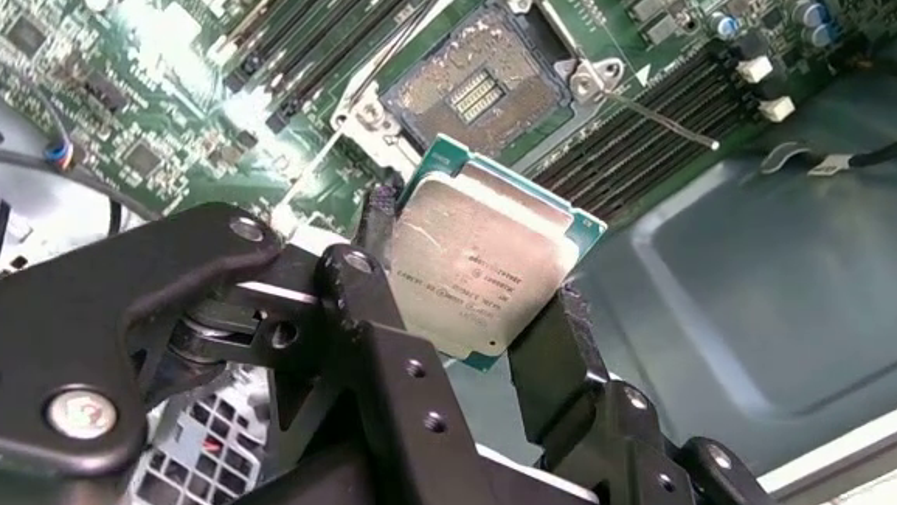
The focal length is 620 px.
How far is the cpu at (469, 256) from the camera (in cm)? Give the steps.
Actual size ≈ 4.3 cm
Opposite edges: (397, 215), (548, 301)
Size in the image = √((548 − 397)² + (301 − 215)²) = 174 px
Distance = focal length × actual size / size in the image = 620 × 4.3 / 174 = 15.3 cm
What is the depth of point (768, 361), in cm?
19.0
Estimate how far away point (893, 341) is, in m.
0.17
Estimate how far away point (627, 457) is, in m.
0.10
